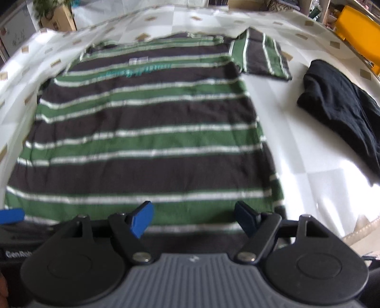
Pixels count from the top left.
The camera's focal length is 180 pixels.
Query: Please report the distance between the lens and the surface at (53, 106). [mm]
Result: approx. 237 mm
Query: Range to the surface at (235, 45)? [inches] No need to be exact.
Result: approx. 11 in
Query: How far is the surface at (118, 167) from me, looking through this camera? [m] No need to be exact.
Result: approx. 0.19 m
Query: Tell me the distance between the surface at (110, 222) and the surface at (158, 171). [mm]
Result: approx. 105 mm
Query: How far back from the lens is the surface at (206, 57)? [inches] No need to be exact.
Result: approx. 11 in
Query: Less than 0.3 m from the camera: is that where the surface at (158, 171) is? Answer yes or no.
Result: yes
